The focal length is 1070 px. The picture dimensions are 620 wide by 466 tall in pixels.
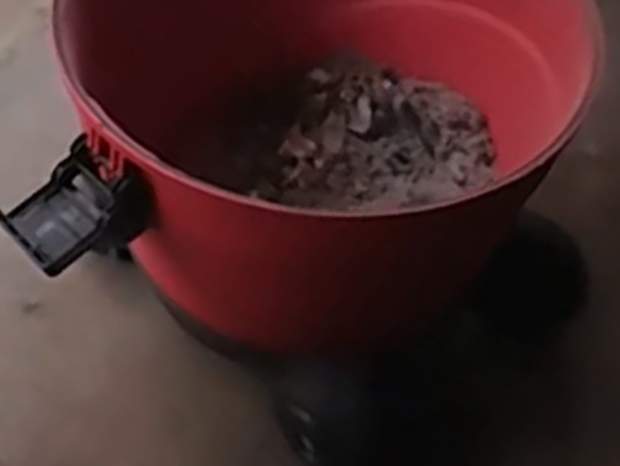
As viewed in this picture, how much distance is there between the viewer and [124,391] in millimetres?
808

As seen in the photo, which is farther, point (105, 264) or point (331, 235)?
point (105, 264)

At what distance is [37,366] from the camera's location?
82.7 cm

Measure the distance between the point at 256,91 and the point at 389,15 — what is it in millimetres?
128

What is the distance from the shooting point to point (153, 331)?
850mm

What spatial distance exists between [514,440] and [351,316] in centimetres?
19.4

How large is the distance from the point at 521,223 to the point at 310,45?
232 millimetres

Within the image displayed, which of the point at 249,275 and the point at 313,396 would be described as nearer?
the point at 249,275

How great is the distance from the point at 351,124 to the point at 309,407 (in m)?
0.277

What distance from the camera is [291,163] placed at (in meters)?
0.894

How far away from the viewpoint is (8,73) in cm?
105.5

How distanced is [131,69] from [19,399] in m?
0.267

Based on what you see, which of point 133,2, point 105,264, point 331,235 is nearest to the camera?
point 331,235

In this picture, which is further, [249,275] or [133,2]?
[133,2]

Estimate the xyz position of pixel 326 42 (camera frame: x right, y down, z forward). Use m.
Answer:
(0.014, -0.161, 0.902)

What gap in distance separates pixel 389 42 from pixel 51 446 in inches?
16.81

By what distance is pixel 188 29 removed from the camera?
0.845 metres

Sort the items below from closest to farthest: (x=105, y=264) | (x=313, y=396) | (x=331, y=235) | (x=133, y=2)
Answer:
(x=331, y=235)
(x=313, y=396)
(x=133, y=2)
(x=105, y=264)

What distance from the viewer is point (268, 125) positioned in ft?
2.962

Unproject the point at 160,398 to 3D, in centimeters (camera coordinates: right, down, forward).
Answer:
(-11.3, 12.5, 80.6)

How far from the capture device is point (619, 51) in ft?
3.786

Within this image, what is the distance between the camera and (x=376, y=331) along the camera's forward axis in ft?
2.294

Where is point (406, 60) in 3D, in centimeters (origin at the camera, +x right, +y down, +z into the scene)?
(8.2, -14.7, 90.8)
